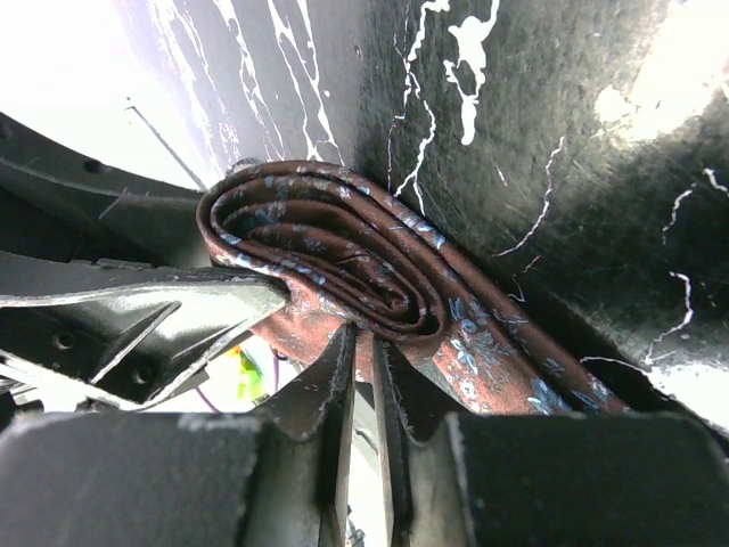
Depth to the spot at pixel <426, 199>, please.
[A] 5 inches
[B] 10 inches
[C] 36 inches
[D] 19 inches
A
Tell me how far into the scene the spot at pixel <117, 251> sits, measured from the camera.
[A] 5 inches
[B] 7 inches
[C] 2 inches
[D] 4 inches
B
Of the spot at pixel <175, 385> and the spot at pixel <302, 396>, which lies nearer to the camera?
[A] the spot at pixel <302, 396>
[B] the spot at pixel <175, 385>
A
